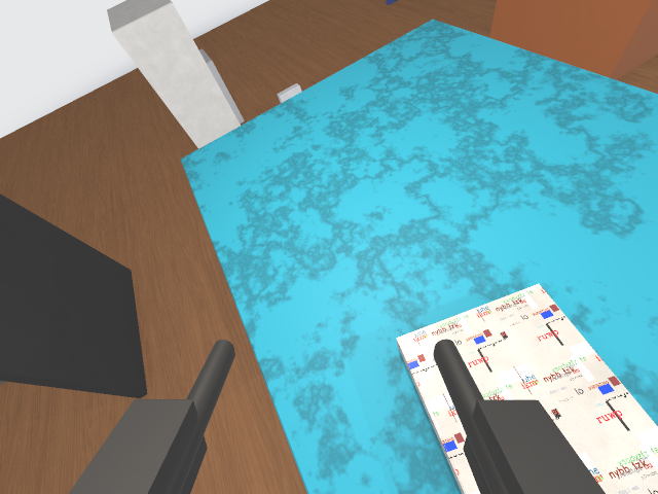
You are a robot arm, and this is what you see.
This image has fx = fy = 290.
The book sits 22.0 cm from the gripper's fingertips.
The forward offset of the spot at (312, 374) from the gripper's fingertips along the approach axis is 13.2 cm.
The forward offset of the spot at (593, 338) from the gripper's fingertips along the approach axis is 11.8 cm.
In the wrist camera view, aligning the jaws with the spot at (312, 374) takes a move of 2.2 cm left and 16.2 cm down.
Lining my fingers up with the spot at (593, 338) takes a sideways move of 24.2 cm right.
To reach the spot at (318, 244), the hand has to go left.
